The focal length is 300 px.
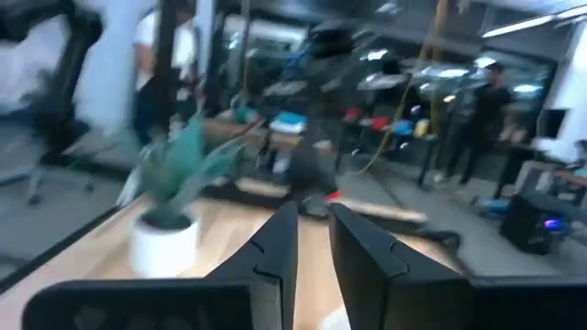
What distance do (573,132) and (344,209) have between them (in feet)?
14.363

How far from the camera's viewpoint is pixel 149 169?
0.407 m

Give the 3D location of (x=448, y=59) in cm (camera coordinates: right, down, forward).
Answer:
(213.9, -144.3, 404.8)

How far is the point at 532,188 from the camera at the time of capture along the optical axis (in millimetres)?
3352

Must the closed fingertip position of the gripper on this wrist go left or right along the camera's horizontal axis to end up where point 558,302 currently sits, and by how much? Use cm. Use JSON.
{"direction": "right", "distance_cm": 2.2}

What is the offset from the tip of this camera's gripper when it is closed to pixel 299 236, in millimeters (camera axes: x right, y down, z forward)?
(4, 137, 533)

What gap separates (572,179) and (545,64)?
77.22 inches

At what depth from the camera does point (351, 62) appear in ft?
1.270

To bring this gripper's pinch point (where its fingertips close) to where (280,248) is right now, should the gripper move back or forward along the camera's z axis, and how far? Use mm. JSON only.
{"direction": "back", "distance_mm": 40}

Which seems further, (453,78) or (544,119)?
(453,78)

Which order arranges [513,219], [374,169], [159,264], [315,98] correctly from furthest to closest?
[374,169] → [513,219] → [159,264] → [315,98]

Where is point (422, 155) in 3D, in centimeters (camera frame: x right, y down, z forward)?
(195.8, -13.9, 449.0)

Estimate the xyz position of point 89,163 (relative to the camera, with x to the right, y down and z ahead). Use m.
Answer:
(-0.518, -0.002, 0.753)

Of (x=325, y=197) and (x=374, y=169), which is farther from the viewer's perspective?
(x=374, y=169)

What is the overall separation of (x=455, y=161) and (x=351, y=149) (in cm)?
148.4

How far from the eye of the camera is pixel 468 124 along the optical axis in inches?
159.13

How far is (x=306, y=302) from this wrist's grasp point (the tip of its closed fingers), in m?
0.394

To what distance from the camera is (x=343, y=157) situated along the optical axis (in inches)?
174.36

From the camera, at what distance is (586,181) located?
265.5 cm

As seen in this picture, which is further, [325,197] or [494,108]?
[494,108]

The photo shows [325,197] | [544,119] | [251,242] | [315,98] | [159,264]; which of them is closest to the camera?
[251,242]

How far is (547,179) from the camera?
130.41 inches

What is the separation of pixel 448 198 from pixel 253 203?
400.4cm

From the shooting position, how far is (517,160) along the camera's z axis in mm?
3619

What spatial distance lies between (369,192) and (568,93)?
272.9 centimetres

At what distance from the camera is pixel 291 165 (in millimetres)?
715

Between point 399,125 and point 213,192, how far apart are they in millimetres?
3804
